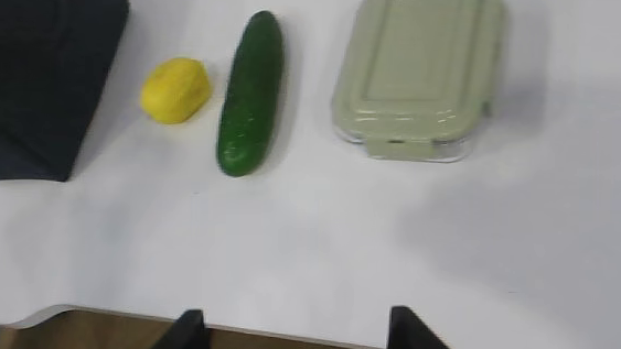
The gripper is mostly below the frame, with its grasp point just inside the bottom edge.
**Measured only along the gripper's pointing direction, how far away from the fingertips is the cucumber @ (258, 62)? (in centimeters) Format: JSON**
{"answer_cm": 37.1}

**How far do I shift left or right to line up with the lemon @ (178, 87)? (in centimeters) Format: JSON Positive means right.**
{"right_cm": -9.4}

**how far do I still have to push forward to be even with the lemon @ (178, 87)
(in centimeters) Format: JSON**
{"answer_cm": 39.1}

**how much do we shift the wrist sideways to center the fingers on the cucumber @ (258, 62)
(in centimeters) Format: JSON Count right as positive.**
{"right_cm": -2.2}

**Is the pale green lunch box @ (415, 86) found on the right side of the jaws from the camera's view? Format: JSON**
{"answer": true}

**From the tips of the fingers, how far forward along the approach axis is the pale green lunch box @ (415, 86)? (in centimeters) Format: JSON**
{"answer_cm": 26.3}

